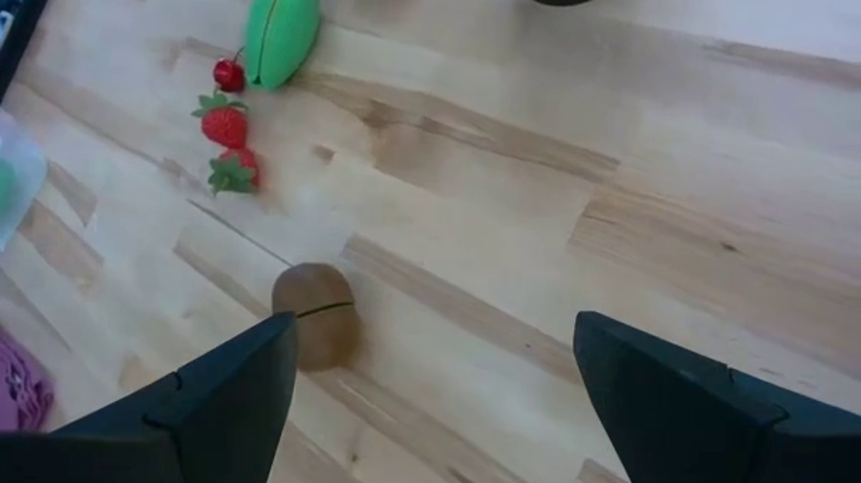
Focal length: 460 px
Input: Which of these two is farther away from the gripper's fingertips: the red ball located at <228, 69> or the kiwi-like ball located at <313, 291>?
Output: the red ball
Input: Which sideways direction should the gripper take to stay clear of the strawberry located at <221, 113>?
Output: right
Input: Which direction in the image, down or up, should the kiwi-like ball located at <313, 291> be moved toward the strawberry located at <221, 113>?
Output: up
